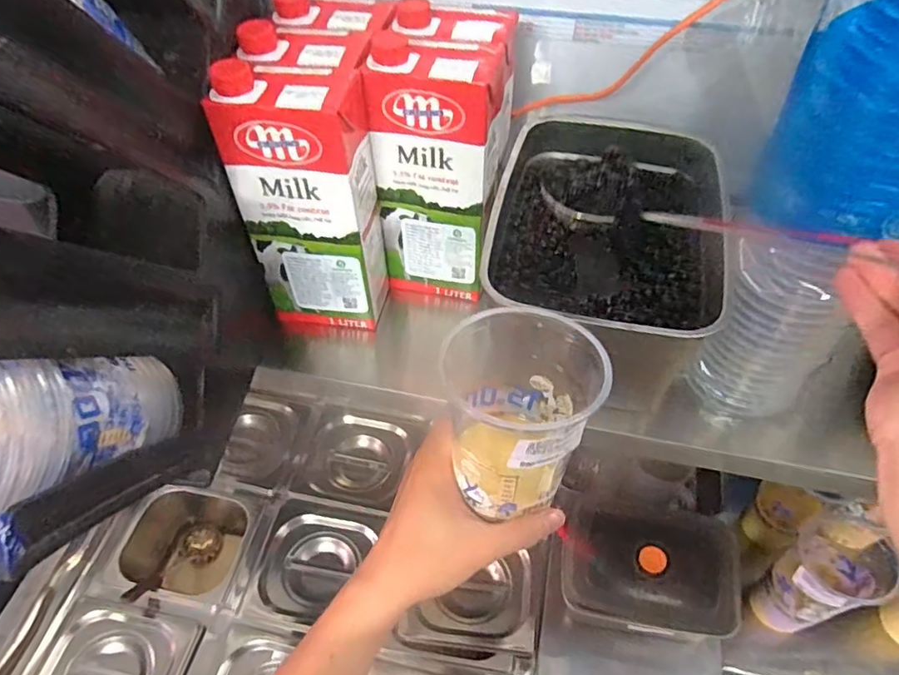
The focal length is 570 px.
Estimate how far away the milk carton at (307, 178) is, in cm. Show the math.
Opposite edges: (279, 72), (316, 327)
Physical span ≈ 20.6 cm
Span in pixels = √((316 - 279)² + (327 - 72)²) = 258 px
Distance from the camera = focal length · physical span / span in pixels = 570 · 20.6 / 258 = 45.5 cm
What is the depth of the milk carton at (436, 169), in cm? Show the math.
Opposite edges: (455, 13), (454, 299)
Physical span ≈ 23.9 cm
Span in pixels = √((455 - 454)² + (299 - 13)²) = 286 px
Distance from the camera = focal length · physical span / span in pixels = 570 · 23.9 / 286 = 47.6 cm
